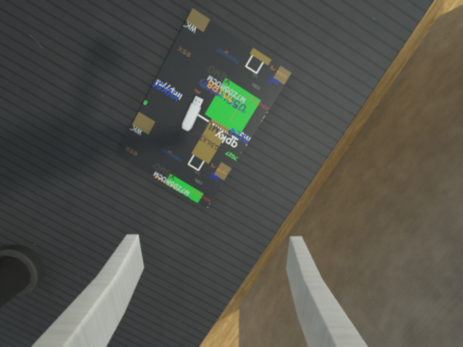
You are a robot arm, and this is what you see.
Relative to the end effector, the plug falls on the left.
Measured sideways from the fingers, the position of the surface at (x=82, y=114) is 23 cm to the left.
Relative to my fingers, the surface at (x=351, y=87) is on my right.
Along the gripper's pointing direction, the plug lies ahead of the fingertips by 28 cm.
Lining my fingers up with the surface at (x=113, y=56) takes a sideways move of 17 cm to the left.
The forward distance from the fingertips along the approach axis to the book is 28 cm.
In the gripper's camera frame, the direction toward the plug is up.
